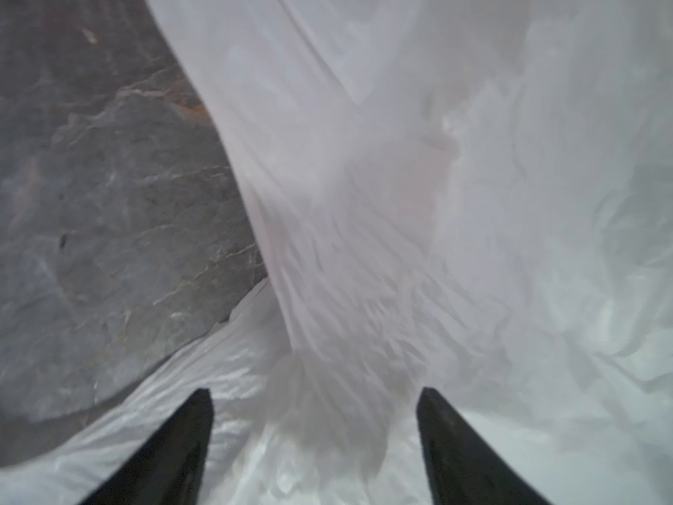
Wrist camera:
### Camera-to-pixel 230,482 range in inches? Digits only.
4.9

### Estimate the camera's range to pixel 120,250. Report lengths in inches. Digits only.
4.3

### How far does pixel 120,250 sit from pixel 28,283 in inches? Digits only.
1.5

### Tell me the distance from the viewpoint to pixel 114,291. Report lengths in inches. Digits only.
4.4

### Could you estimate how far pixel 28,283 is from the camera in inches? Digits only.
4.1

### Give me the depth of pixel 228,352. Report lengths in inches. Digits only.
4.8

